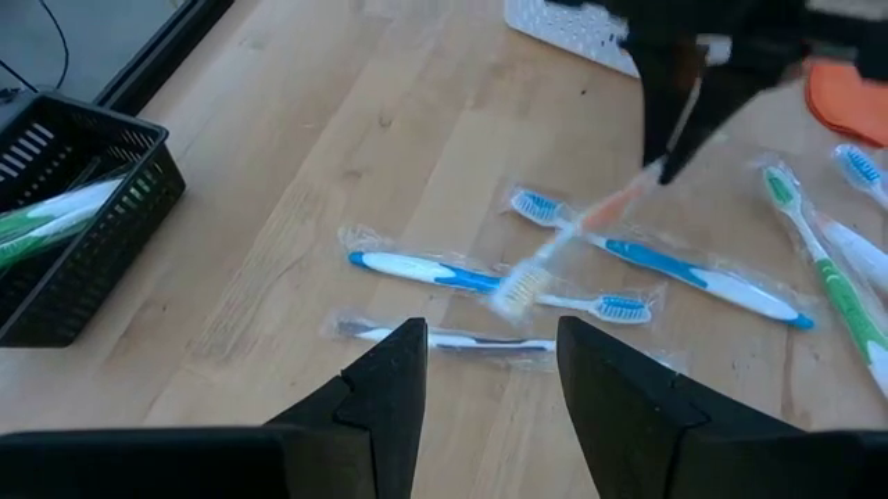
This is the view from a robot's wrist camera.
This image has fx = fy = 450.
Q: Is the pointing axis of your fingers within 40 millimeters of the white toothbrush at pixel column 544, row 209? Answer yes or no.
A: No
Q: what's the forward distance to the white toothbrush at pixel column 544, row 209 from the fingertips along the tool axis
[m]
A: Estimated 0.188 meters.
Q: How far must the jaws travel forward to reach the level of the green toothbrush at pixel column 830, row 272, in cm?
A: The green toothbrush at pixel column 830, row 272: 14.3 centimeters.
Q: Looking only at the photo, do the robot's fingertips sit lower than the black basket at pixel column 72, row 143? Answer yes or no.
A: Yes.
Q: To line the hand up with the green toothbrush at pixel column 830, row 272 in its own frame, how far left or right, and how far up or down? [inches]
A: Move the gripper 8.3 inches right and 1.7 inches down.
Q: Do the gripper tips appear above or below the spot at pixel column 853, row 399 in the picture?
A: The gripper tips appear above the spot at pixel column 853, row 399 in the picture.
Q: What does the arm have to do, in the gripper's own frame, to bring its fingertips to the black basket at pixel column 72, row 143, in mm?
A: Measured from the fingertips in the gripper's own frame, the black basket at pixel column 72, row 143 lies 281 millimeters left, 21 millimeters up and 230 millimeters forward.
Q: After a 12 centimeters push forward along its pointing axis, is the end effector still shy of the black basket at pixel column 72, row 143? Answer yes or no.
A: Yes
